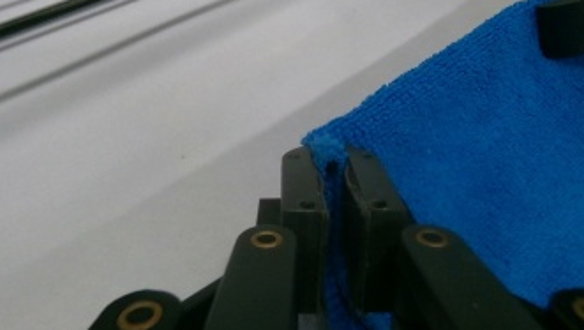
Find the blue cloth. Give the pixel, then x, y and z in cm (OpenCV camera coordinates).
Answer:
(531, 175), at (8.4, 0.4, 13.4)

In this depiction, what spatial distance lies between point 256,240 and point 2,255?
0.261ft

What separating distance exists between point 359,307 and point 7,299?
9.0cm

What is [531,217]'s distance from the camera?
125 millimetres

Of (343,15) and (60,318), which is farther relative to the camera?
(343,15)

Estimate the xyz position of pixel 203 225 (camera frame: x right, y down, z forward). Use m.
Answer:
(-0.027, 0.018, 0.118)

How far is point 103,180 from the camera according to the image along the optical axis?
11.7 centimetres

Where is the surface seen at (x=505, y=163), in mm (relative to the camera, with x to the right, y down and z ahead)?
(74, -1, 133)

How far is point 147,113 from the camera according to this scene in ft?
0.430

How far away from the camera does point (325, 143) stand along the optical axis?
0.096 meters

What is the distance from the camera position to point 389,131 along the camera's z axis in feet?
0.364

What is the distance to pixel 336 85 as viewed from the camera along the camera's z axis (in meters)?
0.155

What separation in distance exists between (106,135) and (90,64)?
1.22 inches

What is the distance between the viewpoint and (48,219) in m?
0.109

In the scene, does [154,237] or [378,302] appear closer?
[378,302]

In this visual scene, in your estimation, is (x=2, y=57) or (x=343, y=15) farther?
(x=343, y=15)

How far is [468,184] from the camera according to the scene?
0.124 m

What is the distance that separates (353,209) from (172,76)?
0.304ft
